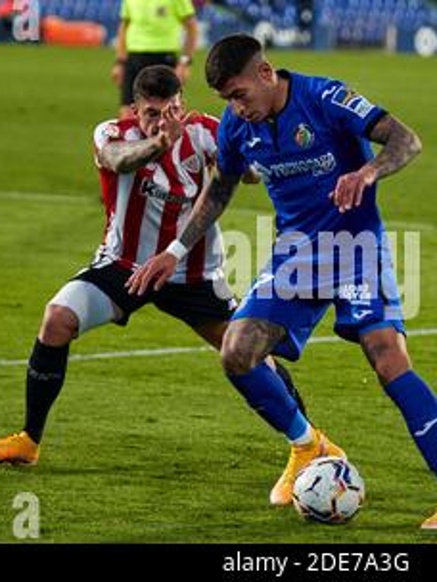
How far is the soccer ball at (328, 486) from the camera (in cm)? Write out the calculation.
Opposite edges: (292, 490), (365, 490)
Real size ≈ 29.8 cm
Apparent size = 365 − 292 = 73 px
Focal length ≈ 2170 px
Distance = focal length × real size ÷ apparent size = 2170 × 29.8 ÷ 73 = 885.8 cm
